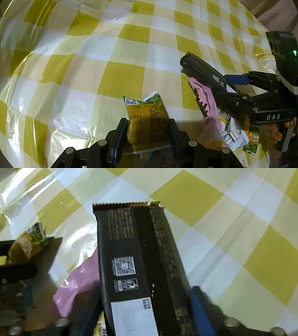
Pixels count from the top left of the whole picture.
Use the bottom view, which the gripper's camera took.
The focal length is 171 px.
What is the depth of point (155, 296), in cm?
10.4
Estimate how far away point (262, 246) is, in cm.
12.6
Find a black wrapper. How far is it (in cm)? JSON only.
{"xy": [142, 278], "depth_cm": 10.9}
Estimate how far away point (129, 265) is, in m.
0.112
